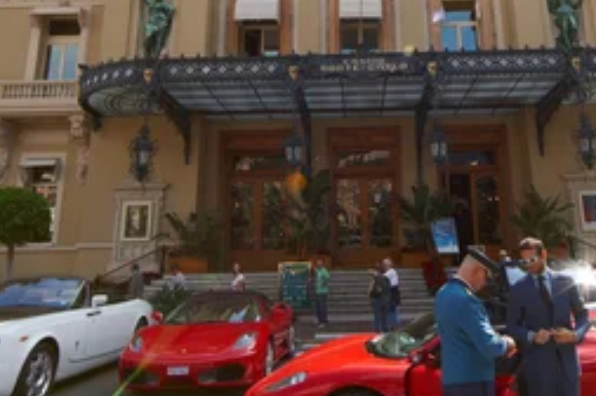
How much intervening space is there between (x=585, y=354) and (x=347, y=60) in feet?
37.6

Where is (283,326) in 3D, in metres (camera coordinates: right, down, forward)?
(-0.16, 1.89, 9.51)

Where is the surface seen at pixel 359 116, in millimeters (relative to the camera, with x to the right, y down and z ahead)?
(1986, -2638, 18395)

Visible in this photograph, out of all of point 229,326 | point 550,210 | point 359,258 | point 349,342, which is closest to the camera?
point 349,342

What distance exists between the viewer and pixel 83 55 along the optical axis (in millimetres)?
20229

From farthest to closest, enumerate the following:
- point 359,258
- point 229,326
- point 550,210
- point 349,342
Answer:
point 359,258 > point 550,210 > point 229,326 > point 349,342

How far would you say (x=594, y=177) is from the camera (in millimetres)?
16360

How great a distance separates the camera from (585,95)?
51.7 ft

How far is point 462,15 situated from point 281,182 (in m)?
8.50

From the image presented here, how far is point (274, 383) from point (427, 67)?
11279mm

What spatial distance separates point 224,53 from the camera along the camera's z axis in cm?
1944

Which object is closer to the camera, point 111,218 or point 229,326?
point 229,326

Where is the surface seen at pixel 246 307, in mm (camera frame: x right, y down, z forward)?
(-694, 1500, 8907)

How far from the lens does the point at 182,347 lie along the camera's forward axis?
792 cm

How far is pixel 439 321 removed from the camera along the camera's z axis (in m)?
3.57

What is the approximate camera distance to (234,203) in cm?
1932

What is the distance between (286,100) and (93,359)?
967 cm

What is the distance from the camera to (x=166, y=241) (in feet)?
57.5

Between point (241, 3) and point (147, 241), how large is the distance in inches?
321

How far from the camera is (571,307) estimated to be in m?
4.30

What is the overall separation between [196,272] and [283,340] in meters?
7.44

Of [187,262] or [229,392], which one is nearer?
[229,392]

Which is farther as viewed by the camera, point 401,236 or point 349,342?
point 401,236
